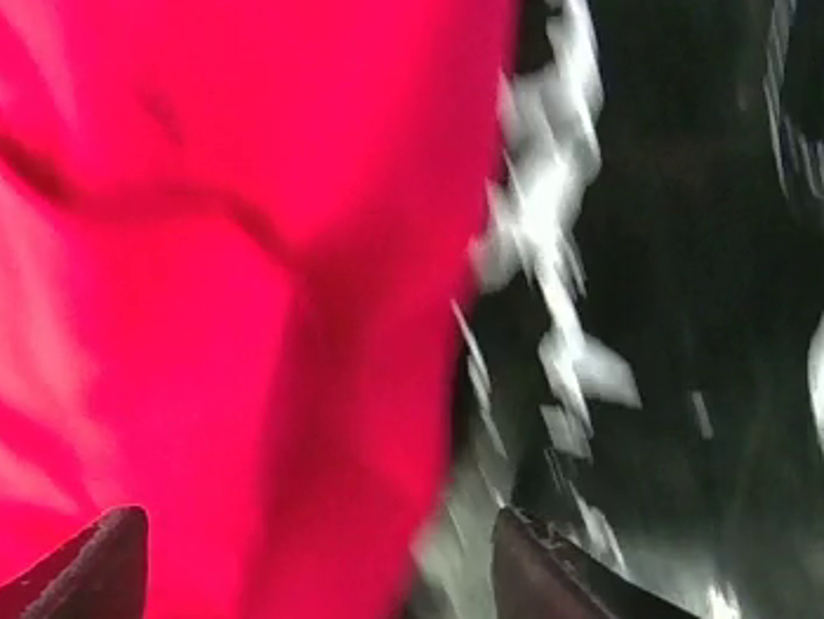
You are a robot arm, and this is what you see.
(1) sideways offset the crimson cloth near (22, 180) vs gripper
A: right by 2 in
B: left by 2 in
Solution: B
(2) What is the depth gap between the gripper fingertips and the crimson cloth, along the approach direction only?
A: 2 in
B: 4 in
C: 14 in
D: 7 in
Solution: A
